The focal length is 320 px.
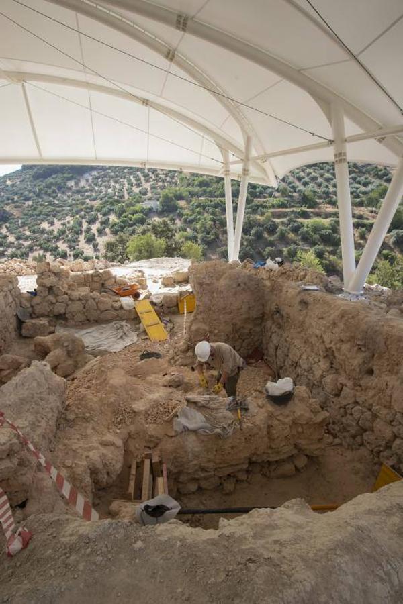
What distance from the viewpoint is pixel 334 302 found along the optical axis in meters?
6.29

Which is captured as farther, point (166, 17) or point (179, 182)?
point (179, 182)

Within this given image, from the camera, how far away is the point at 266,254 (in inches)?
1519

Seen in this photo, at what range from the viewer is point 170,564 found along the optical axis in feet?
7.43

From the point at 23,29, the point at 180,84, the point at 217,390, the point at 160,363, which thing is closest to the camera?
the point at 217,390

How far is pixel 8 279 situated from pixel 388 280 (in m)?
30.3

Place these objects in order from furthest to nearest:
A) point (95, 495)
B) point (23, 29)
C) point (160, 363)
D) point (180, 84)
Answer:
point (180, 84) → point (23, 29) → point (160, 363) → point (95, 495)

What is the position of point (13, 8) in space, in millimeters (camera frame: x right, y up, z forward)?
(-5474, 8537, 9242)

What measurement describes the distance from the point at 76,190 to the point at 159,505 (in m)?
61.6

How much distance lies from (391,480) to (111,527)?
4135mm

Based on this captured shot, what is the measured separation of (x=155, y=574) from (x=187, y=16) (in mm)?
11020

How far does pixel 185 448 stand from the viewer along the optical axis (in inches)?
185

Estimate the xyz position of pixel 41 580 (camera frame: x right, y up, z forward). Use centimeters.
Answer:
(-108, -189, 216)

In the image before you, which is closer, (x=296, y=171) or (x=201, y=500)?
(x=201, y=500)

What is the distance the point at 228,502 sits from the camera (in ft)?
15.9

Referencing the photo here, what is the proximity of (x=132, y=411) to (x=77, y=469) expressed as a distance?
1444mm

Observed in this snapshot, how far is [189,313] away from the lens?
38.7 feet

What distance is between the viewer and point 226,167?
18297 millimetres

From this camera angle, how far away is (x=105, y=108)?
52.2 feet

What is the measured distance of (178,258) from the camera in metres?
20.4

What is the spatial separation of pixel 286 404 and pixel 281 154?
37.1 ft

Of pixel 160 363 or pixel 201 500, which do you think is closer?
pixel 201 500

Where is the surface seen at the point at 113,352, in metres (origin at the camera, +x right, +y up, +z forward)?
(-2.50, -1.45, 9.09)
